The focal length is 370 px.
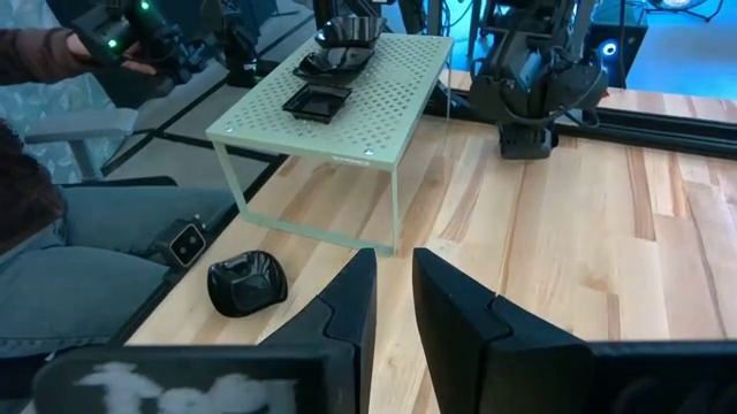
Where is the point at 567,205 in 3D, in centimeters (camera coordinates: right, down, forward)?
(27.5, 0.1, 51.0)

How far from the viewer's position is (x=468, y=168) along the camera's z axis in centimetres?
58.3

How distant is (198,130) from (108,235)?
206.4 centimetres

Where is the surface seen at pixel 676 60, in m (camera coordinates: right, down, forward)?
(2.101, -0.975, 2.503)

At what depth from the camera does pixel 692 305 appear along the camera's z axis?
39.3cm

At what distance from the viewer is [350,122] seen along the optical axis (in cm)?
42.0

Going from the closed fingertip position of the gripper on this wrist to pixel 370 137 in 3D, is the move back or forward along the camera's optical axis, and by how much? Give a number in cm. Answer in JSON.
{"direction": "forward", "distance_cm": 28.8}

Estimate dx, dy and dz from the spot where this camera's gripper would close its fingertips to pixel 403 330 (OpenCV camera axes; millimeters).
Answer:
(30, 117, 292)

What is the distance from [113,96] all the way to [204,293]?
2.58 m

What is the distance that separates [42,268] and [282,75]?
1.330ft

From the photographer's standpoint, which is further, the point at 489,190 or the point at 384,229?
the point at 489,190

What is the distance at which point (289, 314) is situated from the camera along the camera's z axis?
42.5cm

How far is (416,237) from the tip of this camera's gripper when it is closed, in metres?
0.39

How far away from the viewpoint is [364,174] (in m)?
0.59

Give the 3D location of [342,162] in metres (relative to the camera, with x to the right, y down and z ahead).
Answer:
(-0.024, -0.043, 0.387)

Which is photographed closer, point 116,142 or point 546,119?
point 546,119

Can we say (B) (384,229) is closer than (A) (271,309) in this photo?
No

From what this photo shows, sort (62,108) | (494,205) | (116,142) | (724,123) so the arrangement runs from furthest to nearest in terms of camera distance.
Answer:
(116,142) > (62,108) > (724,123) > (494,205)

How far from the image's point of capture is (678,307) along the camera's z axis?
1.287ft

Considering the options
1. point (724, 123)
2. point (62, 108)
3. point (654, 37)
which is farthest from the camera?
point (654, 37)

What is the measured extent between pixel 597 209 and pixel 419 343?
1.014 ft

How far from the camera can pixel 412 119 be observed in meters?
0.42

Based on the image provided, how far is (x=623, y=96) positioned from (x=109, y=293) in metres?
0.88

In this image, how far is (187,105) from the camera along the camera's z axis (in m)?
2.68

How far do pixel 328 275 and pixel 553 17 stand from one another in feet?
1.22

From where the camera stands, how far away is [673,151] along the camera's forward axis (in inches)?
22.41

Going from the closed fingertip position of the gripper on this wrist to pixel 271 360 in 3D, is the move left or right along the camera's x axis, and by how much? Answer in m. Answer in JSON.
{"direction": "left", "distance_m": 0.019}
